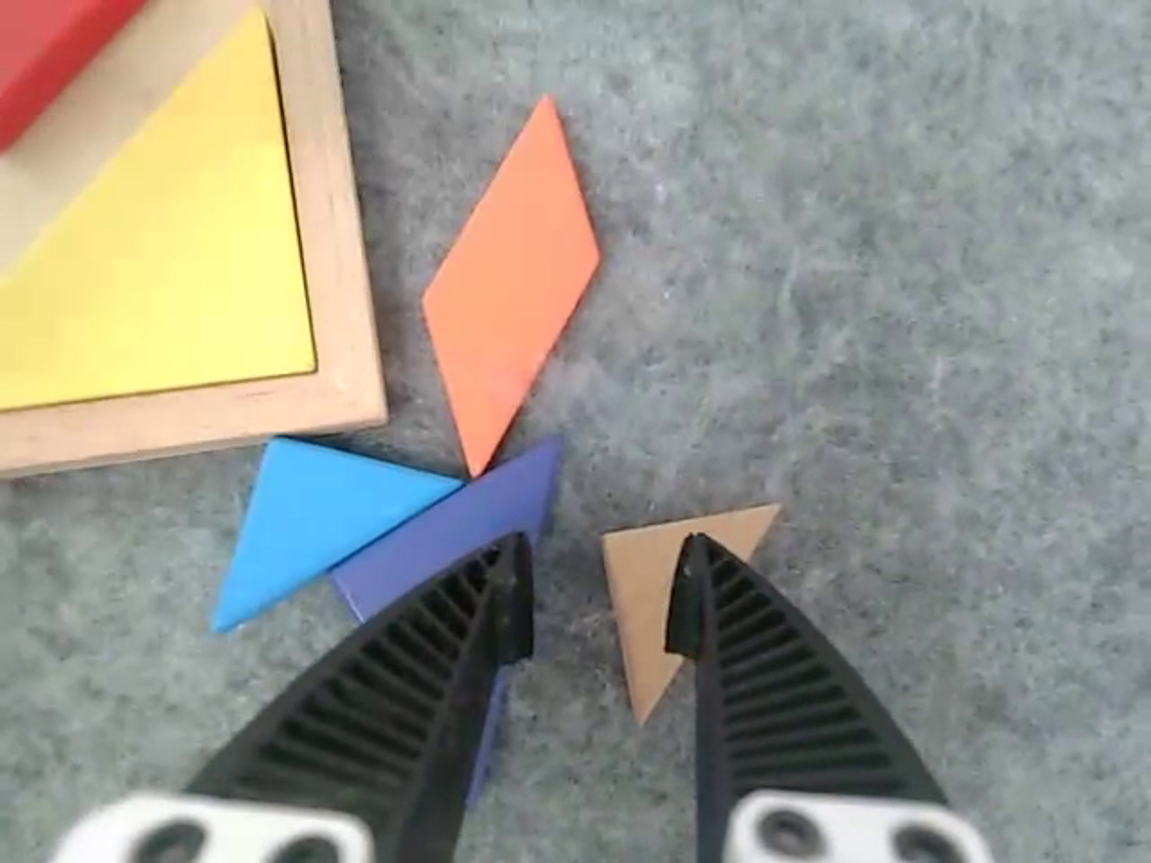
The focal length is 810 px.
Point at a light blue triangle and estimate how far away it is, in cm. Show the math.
Position in the image: (321, 502)
Opposite edges: (268, 446), (339, 559)
Size in the image = sqrt((339 - 268)**2 + (559 - 446)**2) = 133 px
True size ~ 2.3 cm
Depth = focal length * true size / size in the image = 810 * 2.3 / 133 = 14.0 cm
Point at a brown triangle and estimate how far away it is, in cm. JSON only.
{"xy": [641, 556], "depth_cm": 15.3}
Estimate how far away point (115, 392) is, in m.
0.140
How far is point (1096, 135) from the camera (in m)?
0.187
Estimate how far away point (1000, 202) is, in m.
0.179
